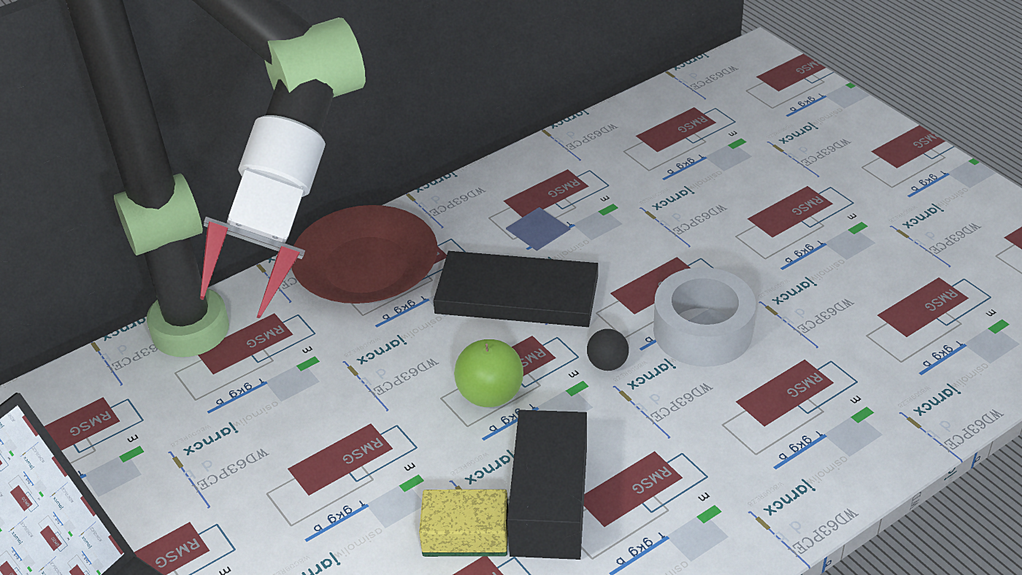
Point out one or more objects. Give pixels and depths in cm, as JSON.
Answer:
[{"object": "tile", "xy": [538, 228], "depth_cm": 176.4}, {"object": "sponge", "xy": [464, 522], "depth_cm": 138.8}]

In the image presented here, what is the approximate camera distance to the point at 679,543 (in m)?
1.408

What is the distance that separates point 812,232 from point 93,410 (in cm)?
88.4

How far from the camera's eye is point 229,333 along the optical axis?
165.3 centimetres

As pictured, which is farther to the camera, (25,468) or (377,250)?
(377,250)

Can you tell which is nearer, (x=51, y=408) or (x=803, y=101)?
(x=51, y=408)

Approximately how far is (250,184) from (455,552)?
1.396ft

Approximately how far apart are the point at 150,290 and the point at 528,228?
475 millimetres

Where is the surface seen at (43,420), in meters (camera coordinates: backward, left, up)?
(-1.564, 0.521, -0.149)

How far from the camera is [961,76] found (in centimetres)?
334.0

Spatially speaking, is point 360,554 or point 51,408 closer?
point 360,554

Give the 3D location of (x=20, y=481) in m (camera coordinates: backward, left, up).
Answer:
(-1.332, 0.466, -0.185)

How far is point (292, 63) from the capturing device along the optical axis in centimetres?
128.2

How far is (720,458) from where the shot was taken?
1.486m

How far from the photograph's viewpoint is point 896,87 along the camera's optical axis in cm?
331.9

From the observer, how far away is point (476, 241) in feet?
5.760

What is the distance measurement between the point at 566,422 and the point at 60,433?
56.3 cm

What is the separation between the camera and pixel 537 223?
1771 millimetres
